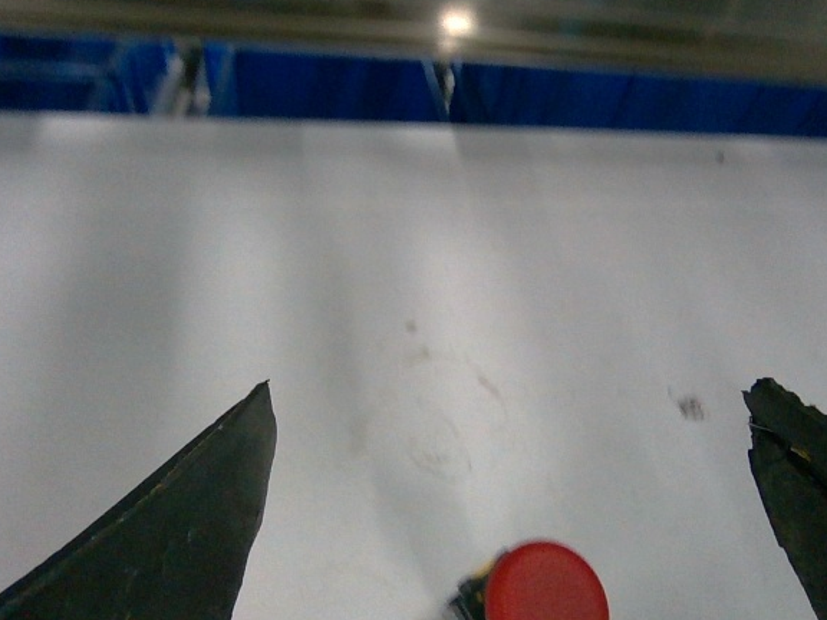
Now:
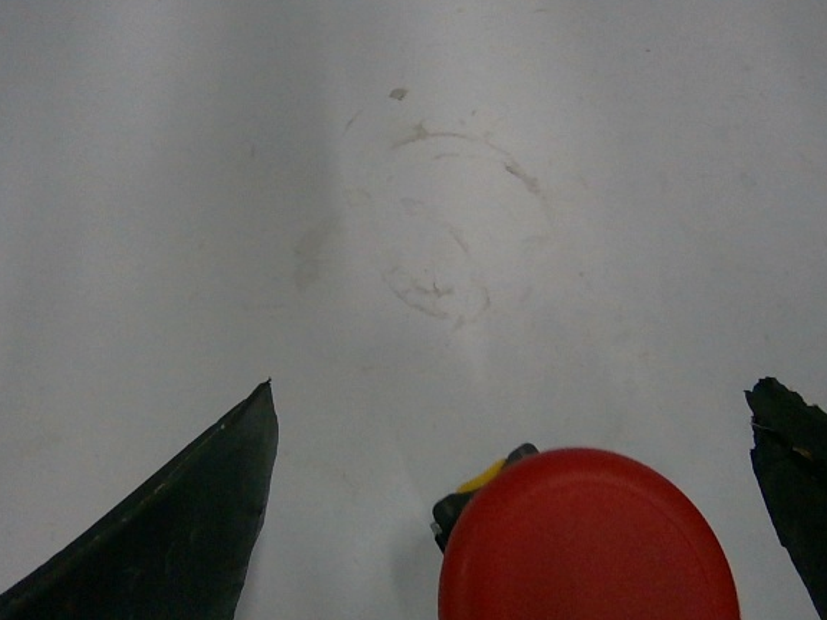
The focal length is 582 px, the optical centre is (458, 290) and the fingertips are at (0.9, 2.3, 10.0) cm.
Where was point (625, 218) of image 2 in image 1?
[551, 415]
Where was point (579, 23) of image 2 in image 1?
[519, 289]
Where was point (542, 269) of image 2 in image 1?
[502, 445]
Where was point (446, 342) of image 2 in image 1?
[445, 491]
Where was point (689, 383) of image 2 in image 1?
[591, 520]
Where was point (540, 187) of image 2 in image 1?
[499, 393]
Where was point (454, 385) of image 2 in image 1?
[451, 519]
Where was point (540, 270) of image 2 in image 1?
[501, 446]
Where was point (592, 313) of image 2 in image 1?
[533, 474]
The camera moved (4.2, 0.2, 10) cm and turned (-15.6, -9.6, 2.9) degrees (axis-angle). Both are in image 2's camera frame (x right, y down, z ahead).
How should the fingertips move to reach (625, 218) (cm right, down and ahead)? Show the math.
In image 1: (551, 415)
Lens distortion: small
Corrected for the turn = (551, 415) rotated by (15.6, 9.6, -2.9) degrees = (655, 249)
Parallax in y = 249 − 218 = 31 px
Pixels from centre = 249 − 290 = -41 px
Depth = (focal length × move down − pixels from centre × move ahead) / parallax = (582 × 0.2 − (-41) × 10) / 31 = (116.4 − (-410)) / 31 = 526.4 / 31 = 17.0 cm
Right of the camera = (x − centre x) × depth / focal length = (625 − 458) × 17.0 / 582 = 4.9 cm
Down from the camera = (y − centre y) × depth / focal length = (218 − 290) × 17.0 / 582 = -2.1 cm
Offset = (right, down, depth) − fingertips = (4.9, -2.1, 17.0) − (0.9, 2.3, 10.0) = (4.0, -4.4, 7.0) cm
If I closed now, would that point be between the fingertips? no
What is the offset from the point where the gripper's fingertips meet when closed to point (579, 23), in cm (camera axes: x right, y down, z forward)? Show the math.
In image 1: (519, 289)
Lens distortion: small
Corrected for the turn = (519, 289) rotated by (15.6, 9.6, -2.9) degrees = (621, 117)
Parallax in y = 117 − 23 = 94 px
Pixels from centre = 117 − 290 = -173 px
Depth = (focal length × move down − pixels from centre × move ahead) / parallax = (582 × 0.2 − (-173) × 10) / 94 = (116.4 − (-1730)) / 94 = 1846.4 / 94 = 19.6 cm
Right of the camera = (x − centre x) × depth / focal length = (579 − 458) × 19.6 / 582 = 4.1 cm
Down from the camera = (y − centre y) × depth / focal length = (23 − 290) × 19.6 / 582 = -9.0 cm
Offset = (right, down, depth) − fingertips = (4.1, -9.0, 19.6) − (0.9, 2.3, 10.0) = (3.2, -11.3, 9.6) cm
If I closed now, would that point be between the fingertips? no
